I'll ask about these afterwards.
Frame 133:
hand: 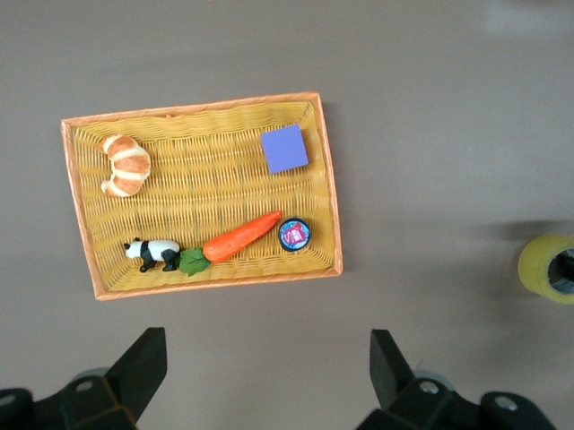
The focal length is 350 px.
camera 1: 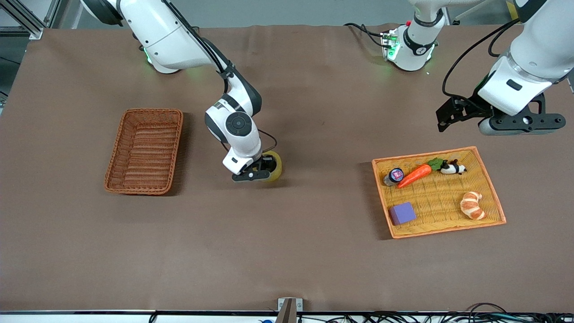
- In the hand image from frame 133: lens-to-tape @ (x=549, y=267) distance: 61 cm
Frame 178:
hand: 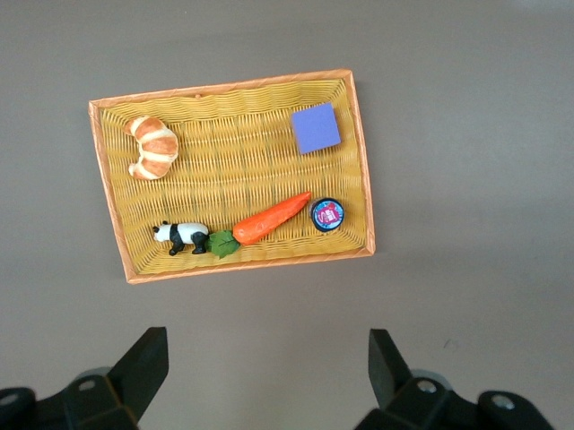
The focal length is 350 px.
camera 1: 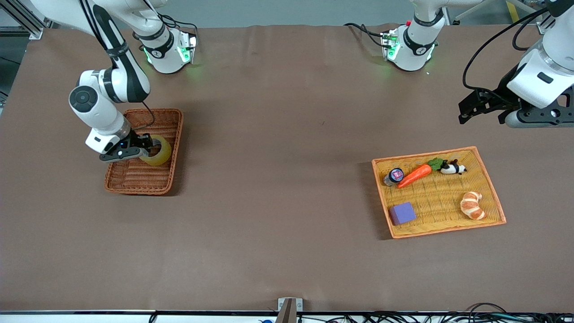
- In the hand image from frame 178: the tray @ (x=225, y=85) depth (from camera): 50 cm
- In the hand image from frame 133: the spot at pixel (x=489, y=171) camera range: 59 cm
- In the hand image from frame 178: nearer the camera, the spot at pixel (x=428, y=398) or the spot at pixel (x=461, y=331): the spot at pixel (x=428, y=398)
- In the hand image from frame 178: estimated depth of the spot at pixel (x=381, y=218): 59 cm
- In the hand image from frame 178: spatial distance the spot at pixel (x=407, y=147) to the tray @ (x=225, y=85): 31 cm
